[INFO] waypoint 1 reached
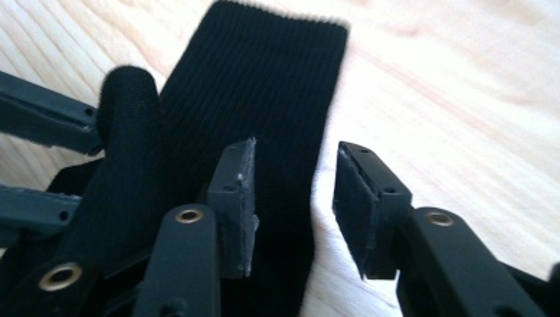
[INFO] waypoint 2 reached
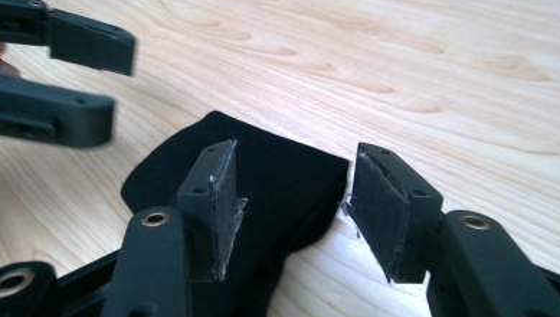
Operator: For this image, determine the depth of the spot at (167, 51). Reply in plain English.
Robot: Roughly 28 cm from the viewpoint.
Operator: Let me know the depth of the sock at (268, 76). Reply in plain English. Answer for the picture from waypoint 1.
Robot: Approximately 15 cm.
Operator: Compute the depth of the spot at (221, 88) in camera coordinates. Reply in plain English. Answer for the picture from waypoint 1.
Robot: Maybe 14 cm.
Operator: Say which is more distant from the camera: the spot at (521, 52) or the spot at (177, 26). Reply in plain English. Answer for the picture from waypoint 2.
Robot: It's the spot at (177, 26).
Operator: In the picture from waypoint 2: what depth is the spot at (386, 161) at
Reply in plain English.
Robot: Depth: 9 cm.
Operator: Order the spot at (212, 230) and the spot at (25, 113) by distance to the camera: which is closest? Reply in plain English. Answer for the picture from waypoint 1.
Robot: The spot at (212, 230) is closest.
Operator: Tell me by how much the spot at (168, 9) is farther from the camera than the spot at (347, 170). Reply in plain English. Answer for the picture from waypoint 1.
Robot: The spot at (168, 9) sits 7 cm further back.
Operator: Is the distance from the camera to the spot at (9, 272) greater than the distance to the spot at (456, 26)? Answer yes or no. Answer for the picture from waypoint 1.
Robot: No
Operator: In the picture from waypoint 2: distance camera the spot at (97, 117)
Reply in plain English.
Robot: Roughly 10 cm from the viewpoint.
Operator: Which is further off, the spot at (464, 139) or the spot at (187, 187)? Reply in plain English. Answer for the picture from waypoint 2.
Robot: the spot at (464, 139)
